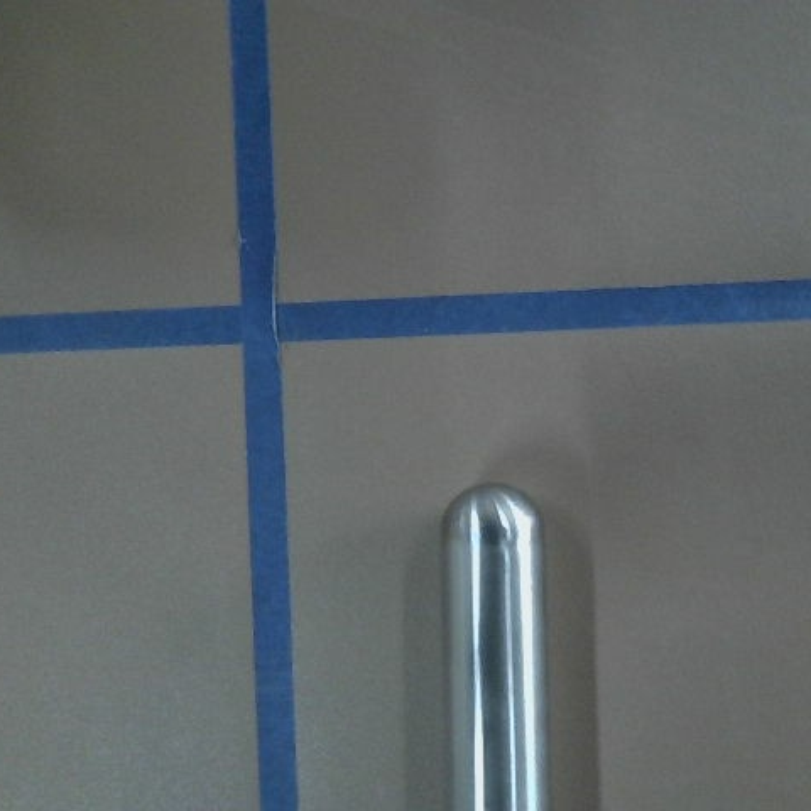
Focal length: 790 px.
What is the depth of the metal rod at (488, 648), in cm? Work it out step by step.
Real span ≈ 2.2 cm
Endpoints: (450, 650), (545, 646)
Apparent span = √((545 − 450)² + (650 − 646)²) = 95 px
Distance = focal length × real span / apparent span = 790 × 2.2 / 95 = 18.3 cm
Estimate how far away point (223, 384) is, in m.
0.200
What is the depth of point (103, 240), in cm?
20.2
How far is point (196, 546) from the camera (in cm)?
20.0
